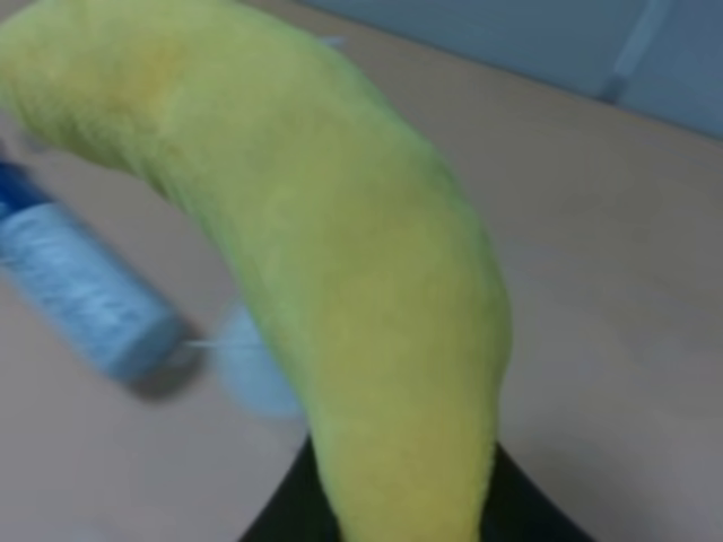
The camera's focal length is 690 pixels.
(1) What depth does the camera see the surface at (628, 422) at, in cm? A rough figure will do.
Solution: Roughly 39 cm
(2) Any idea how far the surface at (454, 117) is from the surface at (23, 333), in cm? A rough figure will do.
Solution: Roughly 30 cm
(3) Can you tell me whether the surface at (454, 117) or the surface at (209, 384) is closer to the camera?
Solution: The surface at (209, 384)
